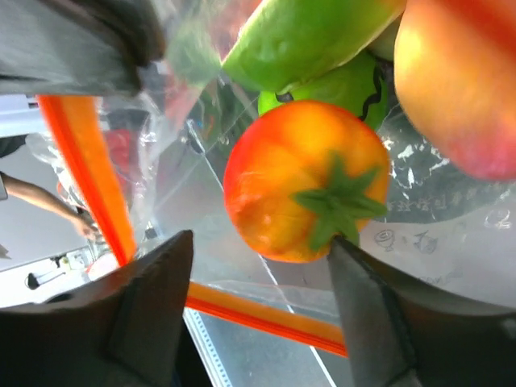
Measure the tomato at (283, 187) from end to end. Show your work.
Real span ≈ 7.6 cm
Edge pixels: (226, 210), (384, 149)
Span in pixels = √((384 − 226)² + (210 − 149)²) = 169 px
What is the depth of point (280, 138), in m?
0.135
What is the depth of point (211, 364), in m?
0.705
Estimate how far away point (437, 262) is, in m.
0.253
